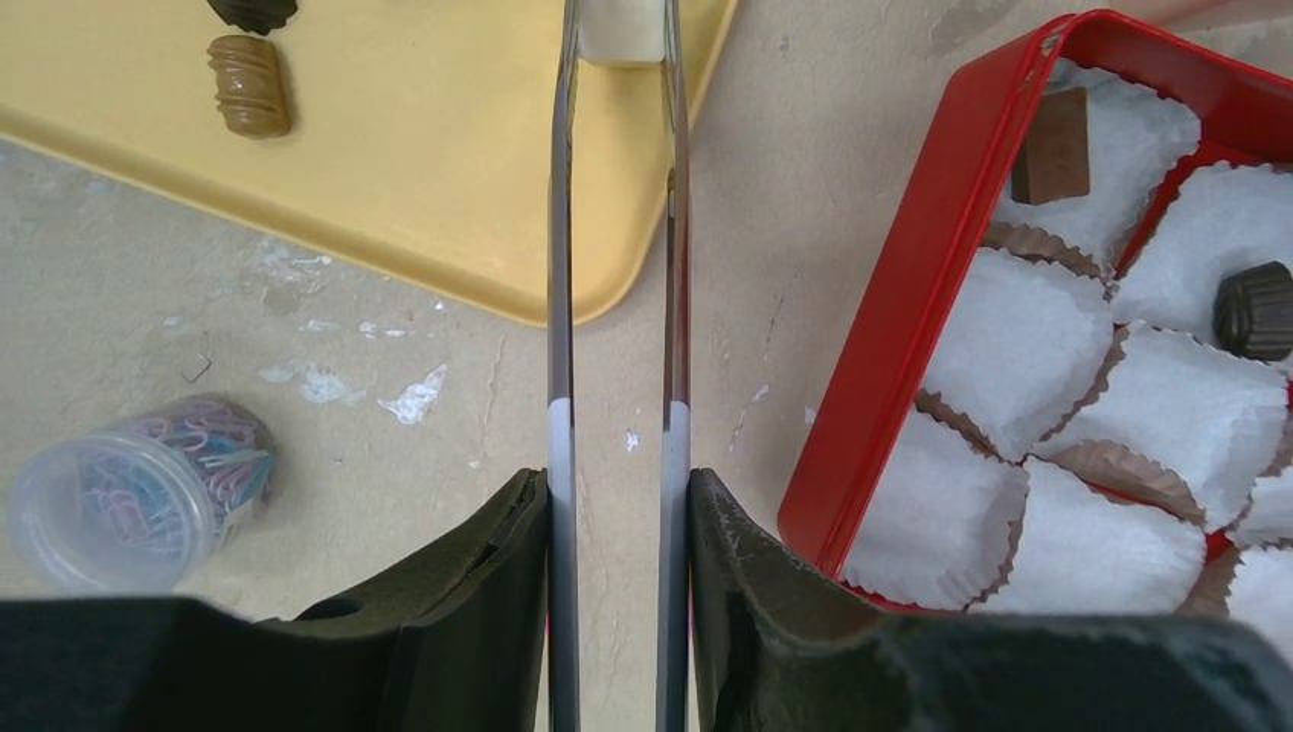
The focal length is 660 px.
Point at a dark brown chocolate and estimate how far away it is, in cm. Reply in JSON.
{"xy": [1254, 293], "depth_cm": 23.3}
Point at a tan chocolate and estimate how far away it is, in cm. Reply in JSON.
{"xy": [244, 57], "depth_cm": 21.5}
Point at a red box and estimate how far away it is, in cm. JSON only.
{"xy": [1237, 95], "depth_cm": 19.3}
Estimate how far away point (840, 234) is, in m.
0.246
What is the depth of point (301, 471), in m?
0.264
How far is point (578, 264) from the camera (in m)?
0.244
